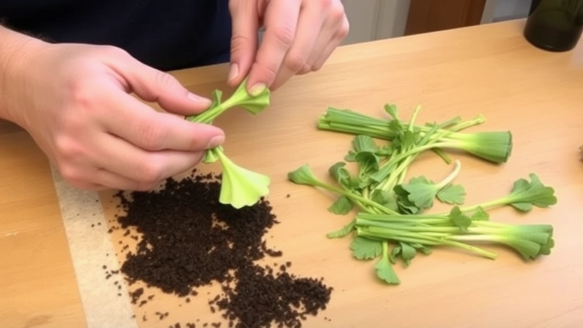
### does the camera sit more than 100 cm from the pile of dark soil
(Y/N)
N

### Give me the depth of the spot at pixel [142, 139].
65.4 cm

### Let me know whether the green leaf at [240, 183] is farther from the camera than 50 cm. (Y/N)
Y

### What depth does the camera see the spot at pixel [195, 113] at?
70.5 cm

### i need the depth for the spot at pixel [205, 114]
71.0 cm

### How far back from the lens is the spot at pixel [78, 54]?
66.8 cm

